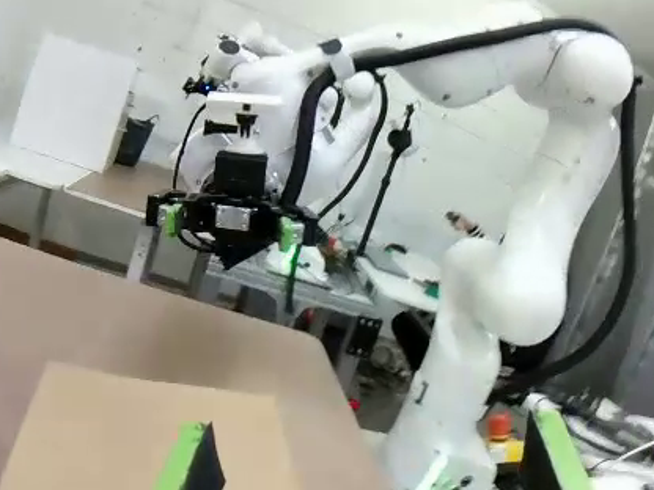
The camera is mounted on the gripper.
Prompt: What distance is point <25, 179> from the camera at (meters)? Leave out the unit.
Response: 1.513

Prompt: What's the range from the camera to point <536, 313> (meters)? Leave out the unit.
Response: 0.701

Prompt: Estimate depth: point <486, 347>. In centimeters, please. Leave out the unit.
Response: 77.3

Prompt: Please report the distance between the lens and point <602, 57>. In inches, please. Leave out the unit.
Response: 23.1

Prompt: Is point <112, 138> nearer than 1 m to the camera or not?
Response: No.

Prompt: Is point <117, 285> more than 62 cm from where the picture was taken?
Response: Yes.

